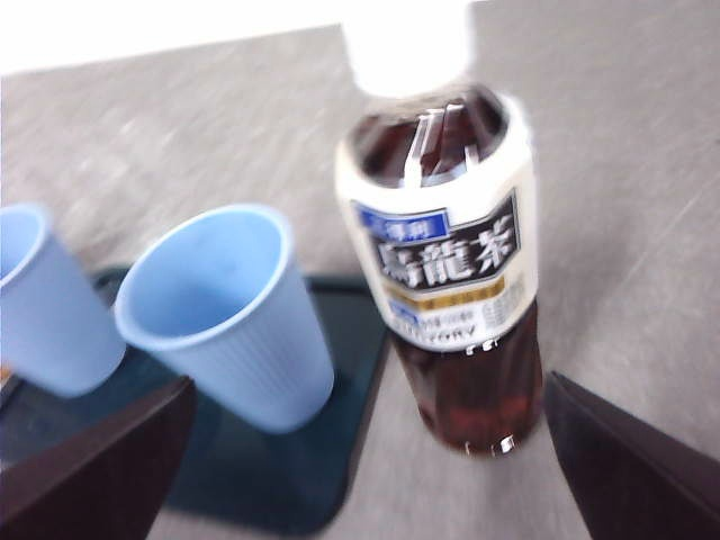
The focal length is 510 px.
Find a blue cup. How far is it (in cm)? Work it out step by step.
Position in the image: (214, 300)
Endpoints: (154, 245), (331, 363)
Size in pixels = √((331 - 154)² + (363 - 245)²) = 213 px
Real size ≈ 10.7 cm
Depth = focal length × real size / size in pixels = 510 × 10.7 / 213 = 25.6 cm
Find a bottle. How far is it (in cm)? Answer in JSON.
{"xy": [435, 179], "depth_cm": 13.7}
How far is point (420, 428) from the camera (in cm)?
27.2
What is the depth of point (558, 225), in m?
0.341
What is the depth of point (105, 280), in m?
0.408
